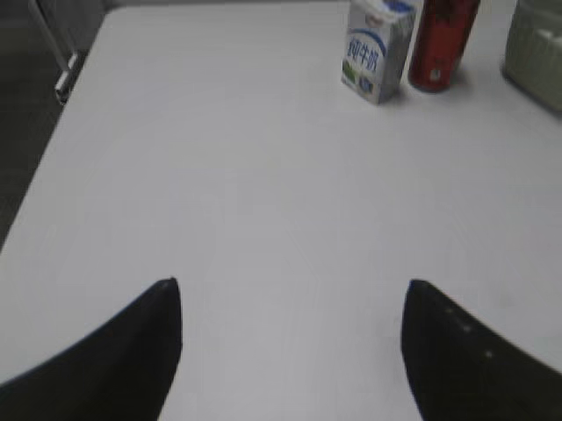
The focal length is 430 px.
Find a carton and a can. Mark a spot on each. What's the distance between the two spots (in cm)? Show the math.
Carton: at (375, 48), depth ≈ 46.4 cm
Can: at (441, 44), depth ≈ 47.2 cm
Difference across the image ≈ 7.3 cm
Depth difference = 47.2 − 46.4 = 0.8 cm
Total distance = √(difference across the image² + depth difference²) = √(7.3² + 0.8²) = 7.3 cm
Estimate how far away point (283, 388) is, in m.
0.318
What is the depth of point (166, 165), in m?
0.450
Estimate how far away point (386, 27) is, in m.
0.439
